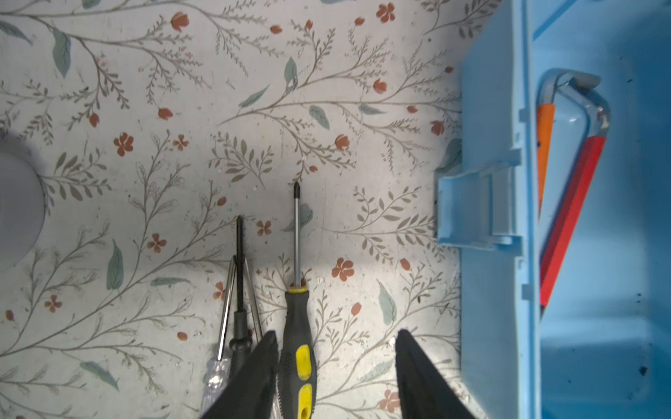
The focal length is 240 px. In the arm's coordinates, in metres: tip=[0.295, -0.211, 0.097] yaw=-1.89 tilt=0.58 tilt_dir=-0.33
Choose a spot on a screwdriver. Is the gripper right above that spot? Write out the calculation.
Screwdriver: pixel (297, 374)
Where the gripper would land: (333, 294)
Error right in the image ≈ -0.025 m
Error up in the image ≈ -0.043 m
Image right, in the arm's axes = (cos(yaw), sin(yaw)) = (cos(-1.89), sin(-1.89)) = (-0.314, -0.949)
Image up, in the arm's axes = (-sin(yaw), cos(yaw)) = (0.949, -0.314)
Move = error right · image right + error up · image up = -0.025 · (-0.314, -0.949) + (-0.043) · (0.949, -0.314) = (-0.033, 0.037) m
Goal = tip + move = (0.295, -0.211) + (-0.033, 0.037) = (0.262, -0.174) m
Distance to move = √((-0.033)² + 0.037²) = 0.050 m
Lined up (within 0.02 m)? 0.050 ≥ 0.02, so no
